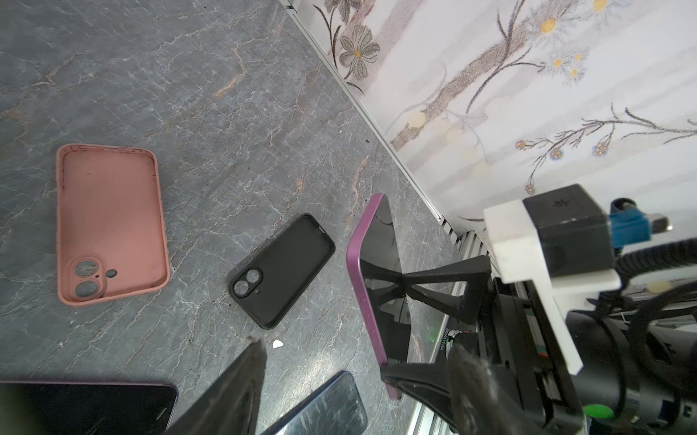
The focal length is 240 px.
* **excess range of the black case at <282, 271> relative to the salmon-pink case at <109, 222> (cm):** 8.6
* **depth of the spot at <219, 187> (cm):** 31.6
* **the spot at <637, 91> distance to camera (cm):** 39.2
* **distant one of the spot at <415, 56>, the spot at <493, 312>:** spot at <415, 56>
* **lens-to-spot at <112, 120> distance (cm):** 27.2
